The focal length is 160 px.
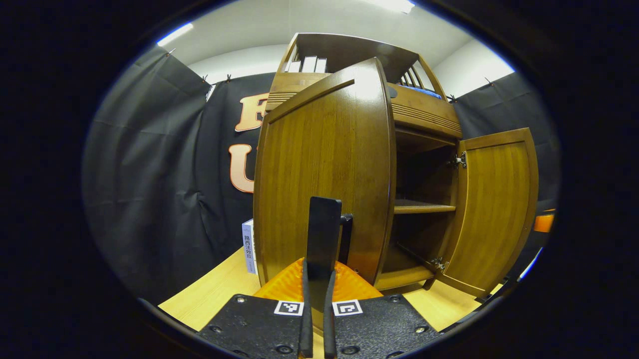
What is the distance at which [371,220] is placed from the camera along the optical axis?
0.435 ft

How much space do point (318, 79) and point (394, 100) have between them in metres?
0.20

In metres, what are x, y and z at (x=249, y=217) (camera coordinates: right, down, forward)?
(-0.418, 0.245, 0.889)

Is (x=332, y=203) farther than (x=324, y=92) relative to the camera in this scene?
No

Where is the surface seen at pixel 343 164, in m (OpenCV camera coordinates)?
(0.027, -0.022, 0.171)

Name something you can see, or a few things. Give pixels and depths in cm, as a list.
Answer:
- white book [248, 247]: 52.8 cm
- wooden shoe cabinet [424, 114]: 32.4 cm

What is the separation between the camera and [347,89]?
0.544ft

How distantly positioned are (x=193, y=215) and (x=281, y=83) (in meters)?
0.95

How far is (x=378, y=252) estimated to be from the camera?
0.395 feet

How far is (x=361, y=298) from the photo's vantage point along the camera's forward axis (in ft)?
0.23

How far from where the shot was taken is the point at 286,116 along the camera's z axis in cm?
27.2

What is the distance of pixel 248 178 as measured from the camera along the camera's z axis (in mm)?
862

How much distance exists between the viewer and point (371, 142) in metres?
0.14

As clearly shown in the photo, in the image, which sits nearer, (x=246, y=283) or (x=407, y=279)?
(x=407, y=279)

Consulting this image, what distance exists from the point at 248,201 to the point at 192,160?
19.45 inches

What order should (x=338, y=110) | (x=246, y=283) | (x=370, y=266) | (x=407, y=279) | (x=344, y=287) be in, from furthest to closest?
(x=246, y=283), (x=407, y=279), (x=338, y=110), (x=370, y=266), (x=344, y=287)

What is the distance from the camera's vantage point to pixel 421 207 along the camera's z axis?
1.203 ft

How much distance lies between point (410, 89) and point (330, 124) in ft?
1.19
